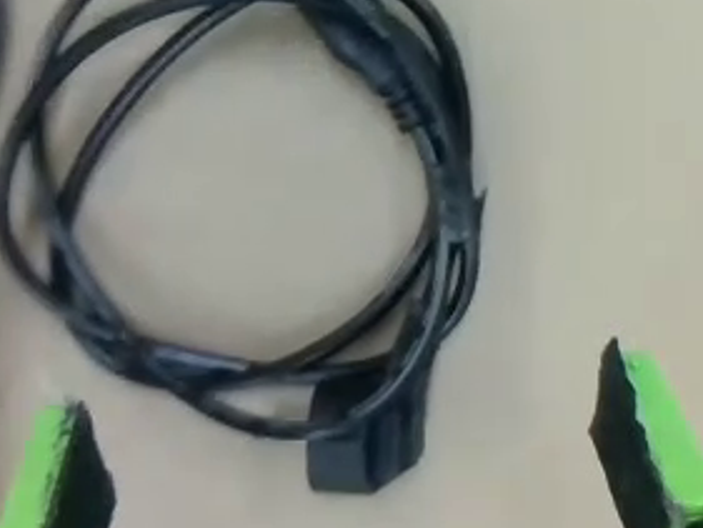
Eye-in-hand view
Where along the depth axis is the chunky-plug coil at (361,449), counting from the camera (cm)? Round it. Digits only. 28
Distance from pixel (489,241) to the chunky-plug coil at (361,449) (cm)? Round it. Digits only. 8
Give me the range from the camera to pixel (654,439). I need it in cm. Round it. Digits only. 12
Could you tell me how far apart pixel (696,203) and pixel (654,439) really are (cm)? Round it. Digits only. 20
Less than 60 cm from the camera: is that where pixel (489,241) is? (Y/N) Y.
